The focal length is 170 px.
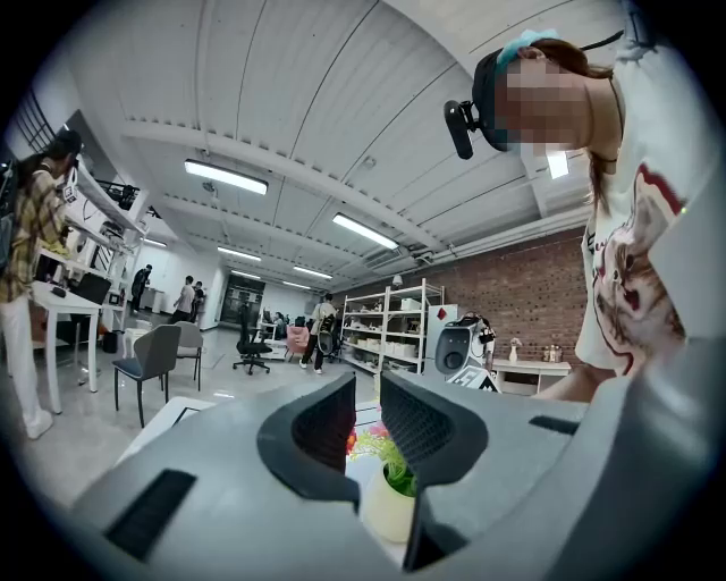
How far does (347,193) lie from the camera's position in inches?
88.47

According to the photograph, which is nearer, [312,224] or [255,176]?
[255,176]

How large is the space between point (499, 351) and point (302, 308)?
613.0 cm

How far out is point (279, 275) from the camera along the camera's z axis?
577.7 centimetres

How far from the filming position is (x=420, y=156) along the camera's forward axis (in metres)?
1.644

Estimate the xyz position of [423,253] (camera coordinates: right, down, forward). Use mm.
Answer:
(1233, -741, 3481)

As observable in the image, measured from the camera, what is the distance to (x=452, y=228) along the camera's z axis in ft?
9.464

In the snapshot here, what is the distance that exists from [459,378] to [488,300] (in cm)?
296.5

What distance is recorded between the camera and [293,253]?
4988 millimetres

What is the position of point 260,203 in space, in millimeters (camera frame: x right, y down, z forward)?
(-1960, -1592, 2731)

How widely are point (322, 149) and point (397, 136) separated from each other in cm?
87.9

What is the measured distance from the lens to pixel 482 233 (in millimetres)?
2784

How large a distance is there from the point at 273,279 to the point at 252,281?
0.887 m

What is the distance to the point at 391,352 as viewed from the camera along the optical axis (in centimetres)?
324.9

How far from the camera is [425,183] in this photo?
202.9cm

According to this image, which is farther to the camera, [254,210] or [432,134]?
[254,210]

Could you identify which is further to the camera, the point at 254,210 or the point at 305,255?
the point at 305,255
